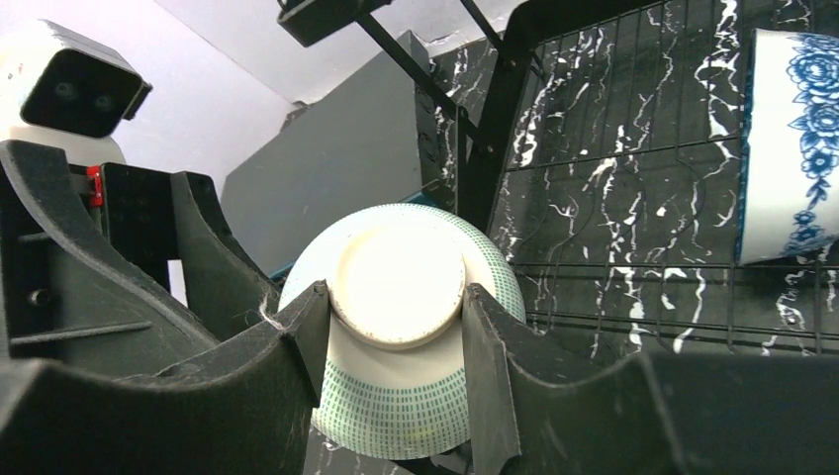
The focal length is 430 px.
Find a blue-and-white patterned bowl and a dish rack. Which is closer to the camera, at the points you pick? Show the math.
Blue-and-white patterned bowl: at (792, 148), depth ≈ 17.0 cm
Dish rack: at (613, 198), depth ≈ 33.4 cm
Depths: 17.0 < 33.4
Answer: blue-and-white patterned bowl
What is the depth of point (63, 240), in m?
0.16
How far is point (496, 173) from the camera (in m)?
0.38
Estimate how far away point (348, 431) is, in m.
0.15
